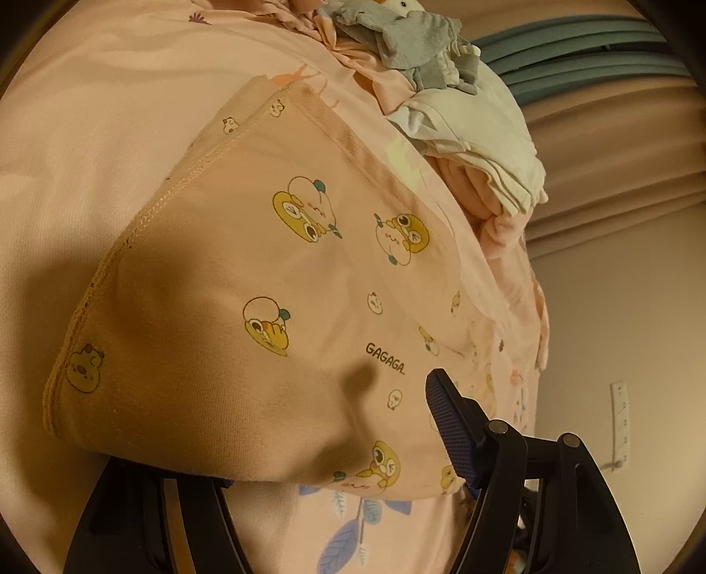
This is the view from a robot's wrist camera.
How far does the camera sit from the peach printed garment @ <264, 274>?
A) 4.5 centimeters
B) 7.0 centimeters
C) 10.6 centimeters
C) 10.6 centimeters
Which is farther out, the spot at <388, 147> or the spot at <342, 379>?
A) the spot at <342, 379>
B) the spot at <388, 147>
B) the spot at <388, 147>
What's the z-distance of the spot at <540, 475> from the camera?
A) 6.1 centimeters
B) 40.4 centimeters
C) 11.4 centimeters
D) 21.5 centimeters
A) 6.1 centimeters
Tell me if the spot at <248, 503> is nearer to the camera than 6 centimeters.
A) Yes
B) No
B) No
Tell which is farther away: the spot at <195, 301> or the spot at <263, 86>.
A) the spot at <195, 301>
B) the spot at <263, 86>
B) the spot at <263, 86>
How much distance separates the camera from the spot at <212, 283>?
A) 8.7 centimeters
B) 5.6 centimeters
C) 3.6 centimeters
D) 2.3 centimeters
A) 8.7 centimeters
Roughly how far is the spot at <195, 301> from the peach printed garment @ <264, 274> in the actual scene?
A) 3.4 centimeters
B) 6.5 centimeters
A) 3.4 centimeters
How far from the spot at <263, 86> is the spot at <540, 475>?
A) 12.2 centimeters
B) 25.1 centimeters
B) 25.1 centimeters
